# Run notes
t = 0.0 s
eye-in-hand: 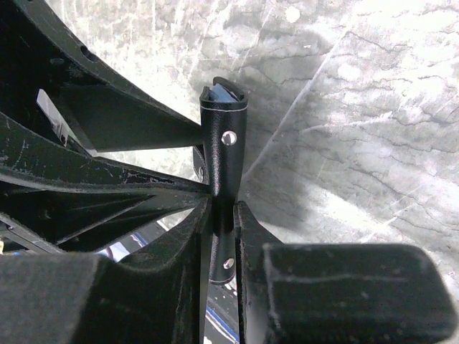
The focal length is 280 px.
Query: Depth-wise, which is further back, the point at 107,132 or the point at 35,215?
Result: the point at 107,132
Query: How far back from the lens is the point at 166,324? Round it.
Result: 6 centimeters
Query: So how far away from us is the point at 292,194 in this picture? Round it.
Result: 17 centimeters
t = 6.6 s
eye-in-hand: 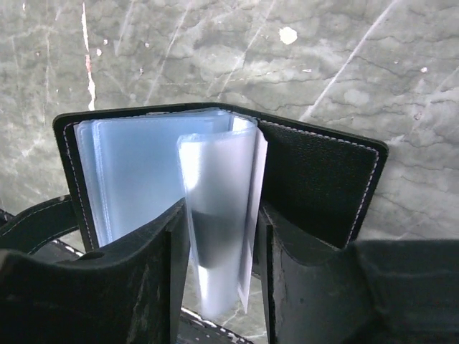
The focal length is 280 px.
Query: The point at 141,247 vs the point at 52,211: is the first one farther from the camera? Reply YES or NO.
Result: NO
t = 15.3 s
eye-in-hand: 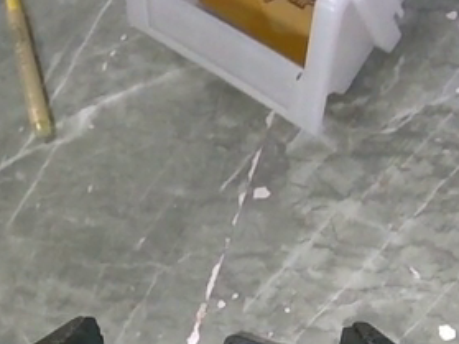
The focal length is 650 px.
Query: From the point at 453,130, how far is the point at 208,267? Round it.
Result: 14 centimeters
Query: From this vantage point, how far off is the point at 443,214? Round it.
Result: 29 centimeters
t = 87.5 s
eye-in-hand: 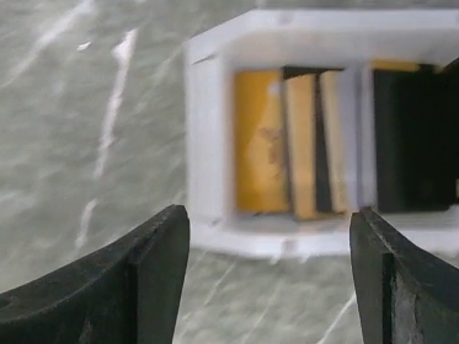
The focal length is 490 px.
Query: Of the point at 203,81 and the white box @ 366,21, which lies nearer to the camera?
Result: the white box @ 366,21
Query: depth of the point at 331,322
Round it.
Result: 31 centimeters
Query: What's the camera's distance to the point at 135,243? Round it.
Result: 12 centimeters
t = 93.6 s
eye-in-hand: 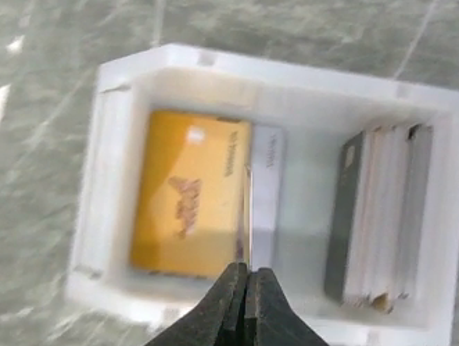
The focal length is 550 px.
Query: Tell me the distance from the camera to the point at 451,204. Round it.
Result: 24 centimeters
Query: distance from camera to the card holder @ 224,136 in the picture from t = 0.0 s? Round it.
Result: 13 centimeters
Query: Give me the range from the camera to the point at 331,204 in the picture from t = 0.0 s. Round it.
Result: 16 centimeters
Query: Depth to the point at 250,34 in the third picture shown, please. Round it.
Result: 34 centimeters
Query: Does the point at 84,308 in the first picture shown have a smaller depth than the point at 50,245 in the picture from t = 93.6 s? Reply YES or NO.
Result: YES
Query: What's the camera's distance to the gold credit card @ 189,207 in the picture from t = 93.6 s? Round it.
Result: 31 centimeters
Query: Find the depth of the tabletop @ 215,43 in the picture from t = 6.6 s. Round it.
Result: 14 centimeters
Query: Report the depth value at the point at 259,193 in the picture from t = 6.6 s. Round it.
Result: 13 centimeters
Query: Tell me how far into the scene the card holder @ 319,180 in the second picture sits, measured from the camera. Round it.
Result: 14 centimeters
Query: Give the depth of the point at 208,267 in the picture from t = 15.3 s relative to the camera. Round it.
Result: 33 centimeters
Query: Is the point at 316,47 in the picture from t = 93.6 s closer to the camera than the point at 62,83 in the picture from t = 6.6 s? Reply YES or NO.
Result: NO
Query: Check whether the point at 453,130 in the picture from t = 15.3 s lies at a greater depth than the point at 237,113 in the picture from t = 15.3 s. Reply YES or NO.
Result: NO
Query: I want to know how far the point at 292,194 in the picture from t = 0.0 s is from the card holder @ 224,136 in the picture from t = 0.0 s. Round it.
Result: 7 centimeters
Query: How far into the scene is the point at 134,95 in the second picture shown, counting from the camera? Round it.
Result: 17 centimeters
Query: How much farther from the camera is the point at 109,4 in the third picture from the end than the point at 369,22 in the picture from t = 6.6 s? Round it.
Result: 28 centimeters
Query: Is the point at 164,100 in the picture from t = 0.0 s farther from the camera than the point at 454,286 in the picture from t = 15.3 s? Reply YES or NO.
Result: NO
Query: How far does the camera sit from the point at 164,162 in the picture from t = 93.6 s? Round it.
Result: 31 centimeters
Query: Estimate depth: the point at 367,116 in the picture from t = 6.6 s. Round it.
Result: 12 centimeters
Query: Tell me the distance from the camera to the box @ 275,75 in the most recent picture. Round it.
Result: 24 centimeters
